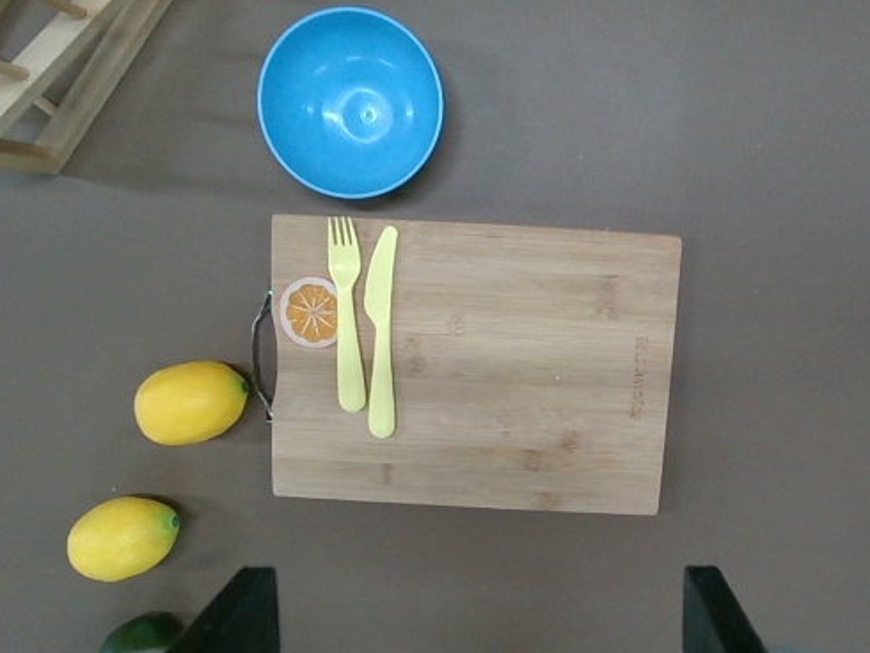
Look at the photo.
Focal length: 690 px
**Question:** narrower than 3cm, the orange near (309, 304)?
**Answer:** No.

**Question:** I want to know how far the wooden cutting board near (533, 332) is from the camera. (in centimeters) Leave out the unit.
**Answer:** 56.3

